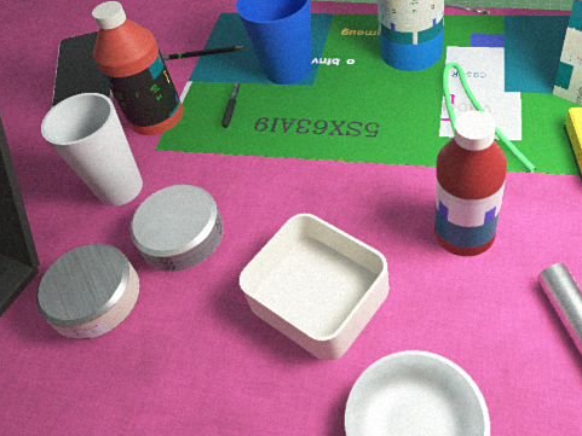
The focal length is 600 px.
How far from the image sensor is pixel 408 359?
480 mm

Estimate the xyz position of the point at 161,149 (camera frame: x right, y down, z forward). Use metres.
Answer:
(-0.147, -0.079, 0.694)

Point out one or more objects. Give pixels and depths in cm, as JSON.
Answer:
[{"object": "pencil", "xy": [201, 52], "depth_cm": 78.0}, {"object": "bowl", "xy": [416, 424], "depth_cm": 46.7}, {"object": "cup", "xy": [281, 36], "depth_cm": 65.7}]

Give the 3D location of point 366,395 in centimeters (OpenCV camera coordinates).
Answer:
(5.9, 13.7, 47.7)

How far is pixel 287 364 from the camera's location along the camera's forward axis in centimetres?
51.8

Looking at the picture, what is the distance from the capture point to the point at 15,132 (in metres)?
0.753

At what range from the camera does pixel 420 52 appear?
2.237 ft

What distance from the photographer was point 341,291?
54.5 cm

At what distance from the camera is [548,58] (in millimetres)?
679

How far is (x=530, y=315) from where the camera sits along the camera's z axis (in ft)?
1.653

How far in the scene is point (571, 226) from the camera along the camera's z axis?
54.6 centimetres
